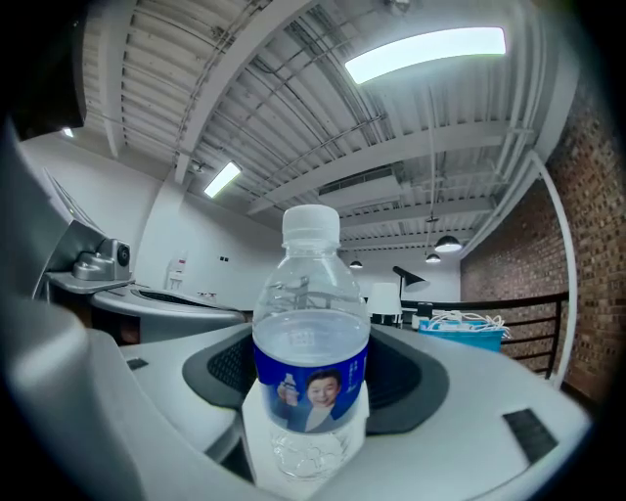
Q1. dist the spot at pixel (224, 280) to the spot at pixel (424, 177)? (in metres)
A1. 4.24 m

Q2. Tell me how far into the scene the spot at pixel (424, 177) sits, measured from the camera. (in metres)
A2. 1.79 m

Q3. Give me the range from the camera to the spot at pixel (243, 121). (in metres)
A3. 1.44 m

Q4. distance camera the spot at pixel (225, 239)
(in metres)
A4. 3.04 m

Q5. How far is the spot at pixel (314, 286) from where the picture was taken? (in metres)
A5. 0.07 m

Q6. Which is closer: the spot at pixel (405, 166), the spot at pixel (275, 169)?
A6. the spot at pixel (405, 166)

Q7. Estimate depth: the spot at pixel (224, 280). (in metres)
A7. 2.97 m

